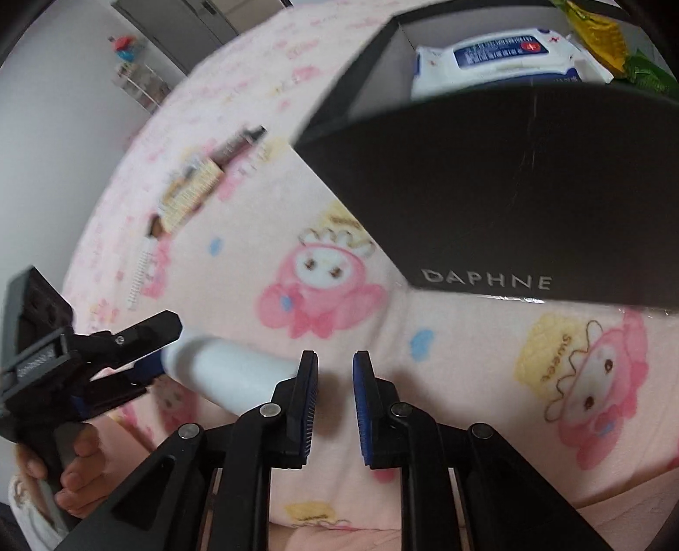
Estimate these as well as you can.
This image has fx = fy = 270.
Q1. Where in the image do you see a black DAPHNE box, and how far from the camera (in meters)? If something is missing from the image, reply null.
A1. column 490, row 200, 0.076 meters

Q2. Where in the image can you see the roll? If something is missing from the image, reply null.
A2. column 233, row 374

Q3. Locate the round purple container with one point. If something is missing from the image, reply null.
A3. null

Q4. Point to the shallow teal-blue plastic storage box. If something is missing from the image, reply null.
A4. null

